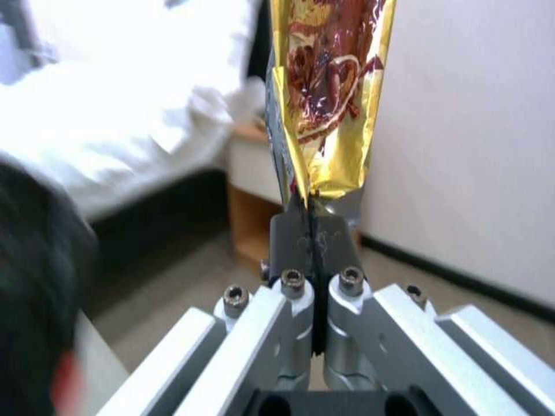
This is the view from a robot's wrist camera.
The scene depth at the spot at pixel <492, 139> is 82 cm.
The camera is separated from the spot at pixel <222, 218> by 150 cm.
Ranking the spot at pixel <482, 281> and the spot at pixel <363, 95> by depth, the farther comes out as the spot at pixel <482, 281>.
